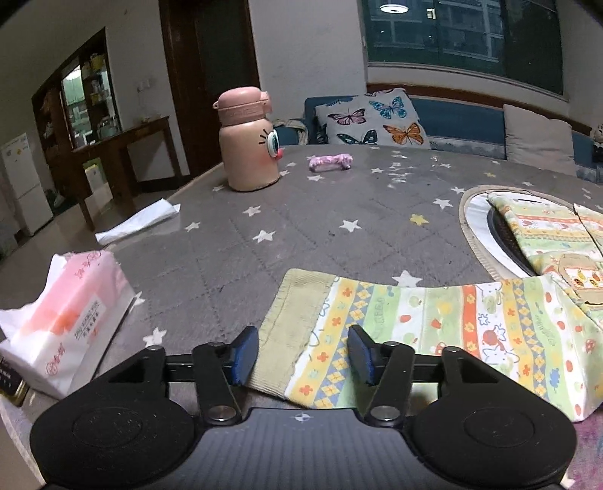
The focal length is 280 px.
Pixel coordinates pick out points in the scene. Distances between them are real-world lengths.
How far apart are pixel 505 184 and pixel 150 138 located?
289.9 cm

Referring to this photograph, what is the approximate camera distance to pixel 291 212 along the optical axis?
1.040ft

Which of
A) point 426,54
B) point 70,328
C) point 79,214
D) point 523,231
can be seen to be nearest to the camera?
point 70,328

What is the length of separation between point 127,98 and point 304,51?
6.133ft

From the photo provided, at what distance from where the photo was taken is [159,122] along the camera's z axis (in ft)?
6.683

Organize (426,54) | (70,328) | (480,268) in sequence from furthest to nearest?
(426,54) → (480,268) → (70,328)

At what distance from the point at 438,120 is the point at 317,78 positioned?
88.7 cm

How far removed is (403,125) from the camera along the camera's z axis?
139.2cm

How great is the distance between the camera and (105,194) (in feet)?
9.520

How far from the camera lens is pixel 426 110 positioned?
57.85 inches

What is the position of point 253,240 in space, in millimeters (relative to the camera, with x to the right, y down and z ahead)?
(-51, -24, 277)

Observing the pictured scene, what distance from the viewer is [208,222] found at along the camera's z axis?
32.2cm

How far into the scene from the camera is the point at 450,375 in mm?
74

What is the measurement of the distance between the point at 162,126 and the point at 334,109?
5.341ft

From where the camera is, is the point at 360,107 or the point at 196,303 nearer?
the point at 196,303

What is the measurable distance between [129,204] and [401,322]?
2446 millimetres

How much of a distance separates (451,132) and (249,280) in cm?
183.6

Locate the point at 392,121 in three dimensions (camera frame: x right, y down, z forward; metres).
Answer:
(0.509, -0.821, 1.398)

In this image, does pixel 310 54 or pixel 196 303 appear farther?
pixel 310 54

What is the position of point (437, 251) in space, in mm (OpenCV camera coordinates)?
(120, -11, 232)

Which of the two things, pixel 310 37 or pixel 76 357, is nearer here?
pixel 76 357

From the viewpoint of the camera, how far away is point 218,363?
8.5cm

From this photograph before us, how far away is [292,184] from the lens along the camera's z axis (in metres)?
0.394
